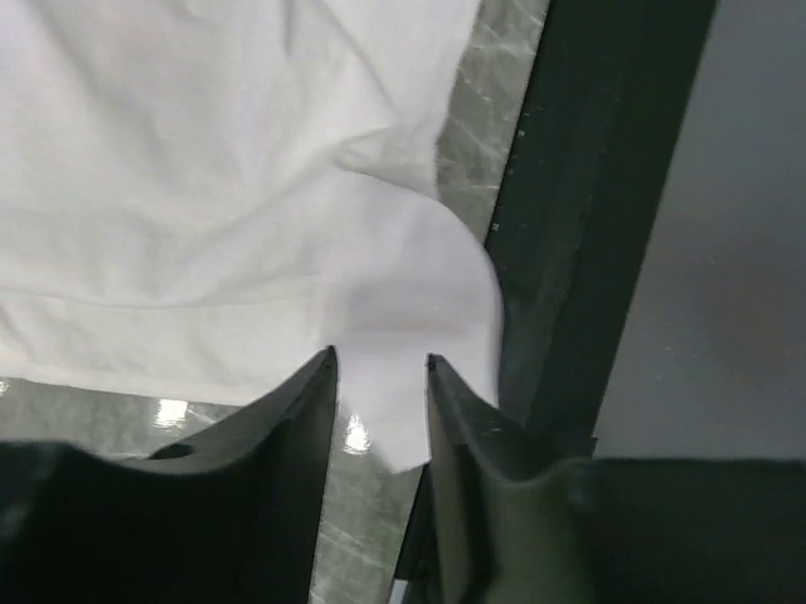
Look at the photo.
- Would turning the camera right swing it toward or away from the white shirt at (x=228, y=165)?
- Away from.
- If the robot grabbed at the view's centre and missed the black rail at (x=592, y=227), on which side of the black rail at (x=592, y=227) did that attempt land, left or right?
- Left.
